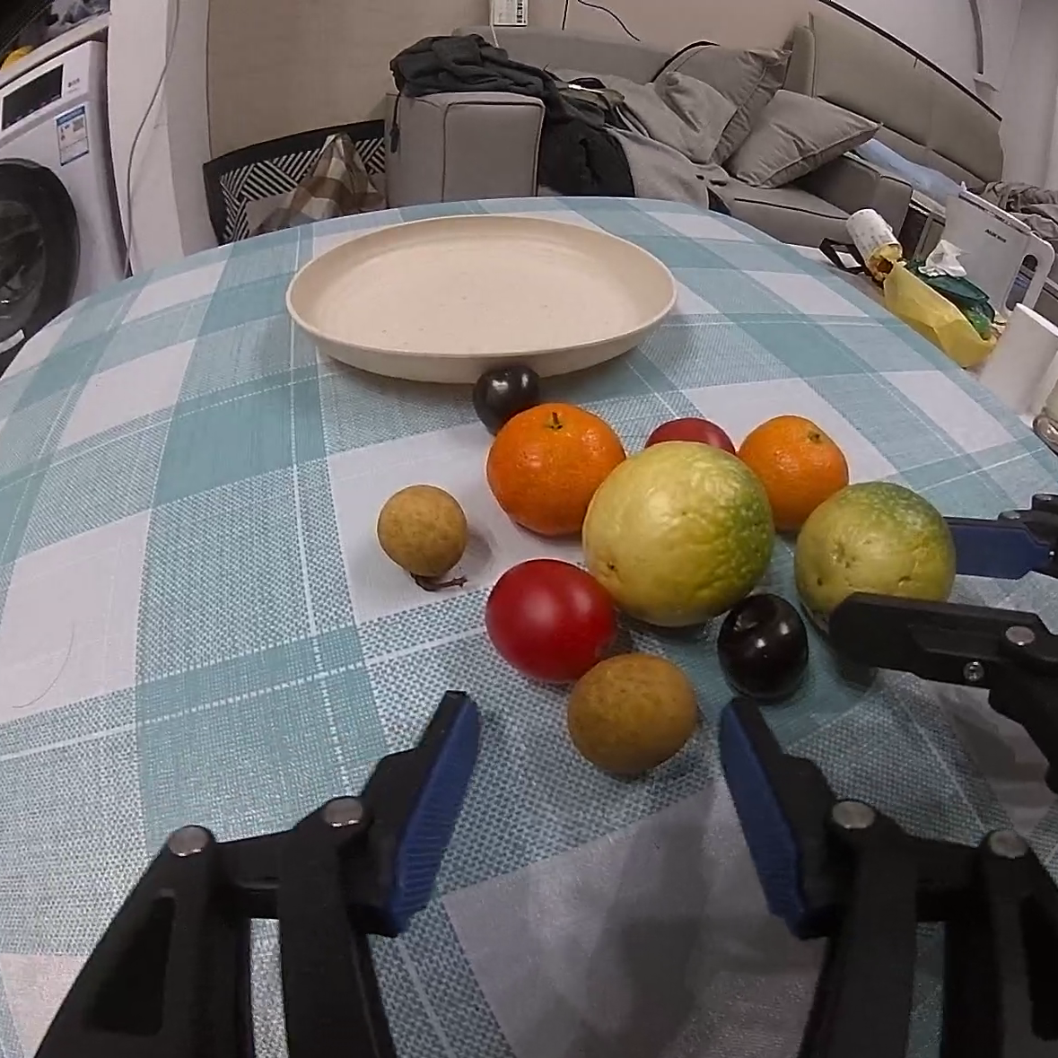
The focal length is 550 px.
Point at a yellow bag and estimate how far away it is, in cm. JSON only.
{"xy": [937, 306], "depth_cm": 61.8}
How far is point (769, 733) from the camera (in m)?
0.098
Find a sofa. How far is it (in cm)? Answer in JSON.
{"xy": [792, 214], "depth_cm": 127.7}
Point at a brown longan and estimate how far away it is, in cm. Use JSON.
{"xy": [632, 712], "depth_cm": 12.7}
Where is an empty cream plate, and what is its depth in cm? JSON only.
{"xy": [479, 297], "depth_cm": 31.3}
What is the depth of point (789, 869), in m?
0.068
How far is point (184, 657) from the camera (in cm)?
14.6
